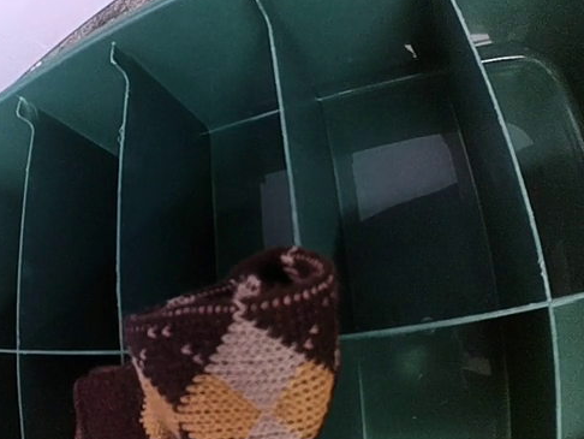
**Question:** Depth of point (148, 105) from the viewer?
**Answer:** 0.153 meters.

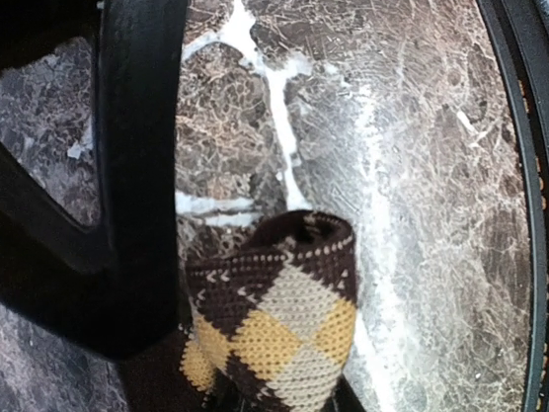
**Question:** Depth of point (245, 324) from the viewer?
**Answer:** 0.069 meters.

